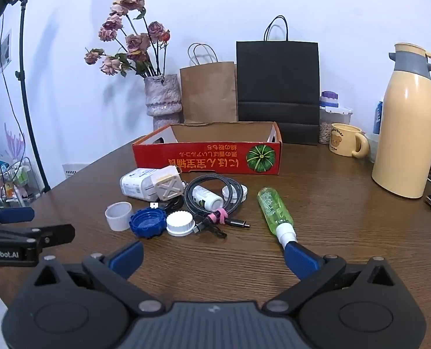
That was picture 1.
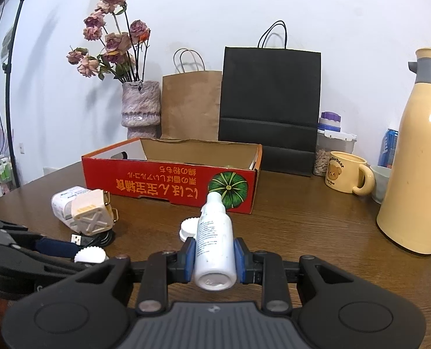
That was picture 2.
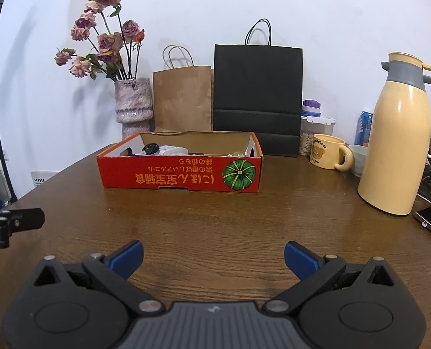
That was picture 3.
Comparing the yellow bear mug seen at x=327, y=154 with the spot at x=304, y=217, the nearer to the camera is the spot at x=304, y=217.
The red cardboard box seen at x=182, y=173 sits 40cm from the camera.
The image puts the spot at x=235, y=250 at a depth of 26cm.
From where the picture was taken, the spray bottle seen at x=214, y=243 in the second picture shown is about 13cm away.
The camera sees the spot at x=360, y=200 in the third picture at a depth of 37cm.
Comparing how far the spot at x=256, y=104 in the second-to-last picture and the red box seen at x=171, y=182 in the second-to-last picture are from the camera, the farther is the spot at x=256, y=104 in the second-to-last picture.
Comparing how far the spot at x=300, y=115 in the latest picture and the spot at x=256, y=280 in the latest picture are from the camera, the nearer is the spot at x=256, y=280 in the latest picture.
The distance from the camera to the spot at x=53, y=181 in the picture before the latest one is 44cm.
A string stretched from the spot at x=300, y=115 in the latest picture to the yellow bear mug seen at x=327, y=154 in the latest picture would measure 14cm.
